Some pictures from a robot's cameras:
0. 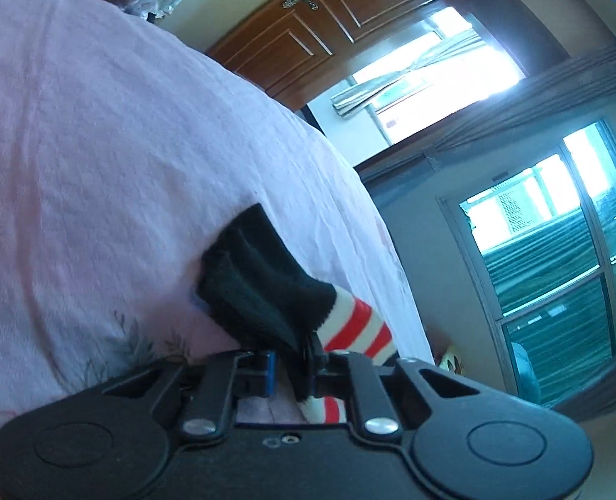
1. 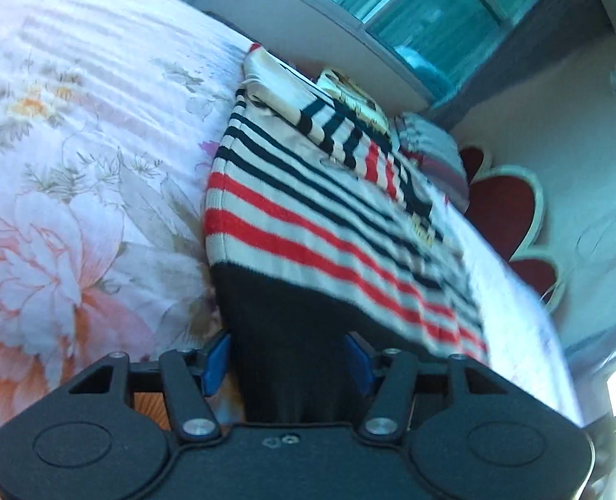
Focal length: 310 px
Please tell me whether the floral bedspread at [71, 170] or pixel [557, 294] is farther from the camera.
pixel [557, 294]
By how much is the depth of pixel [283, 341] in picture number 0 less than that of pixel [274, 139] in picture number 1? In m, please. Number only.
0.161
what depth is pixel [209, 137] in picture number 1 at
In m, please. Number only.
0.227
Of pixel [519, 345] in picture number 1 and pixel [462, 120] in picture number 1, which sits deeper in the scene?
pixel [462, 120] in picture number 1
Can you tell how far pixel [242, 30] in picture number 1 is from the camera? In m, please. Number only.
1.472
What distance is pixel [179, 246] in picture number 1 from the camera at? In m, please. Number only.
0.154
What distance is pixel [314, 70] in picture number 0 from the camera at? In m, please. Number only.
1.801
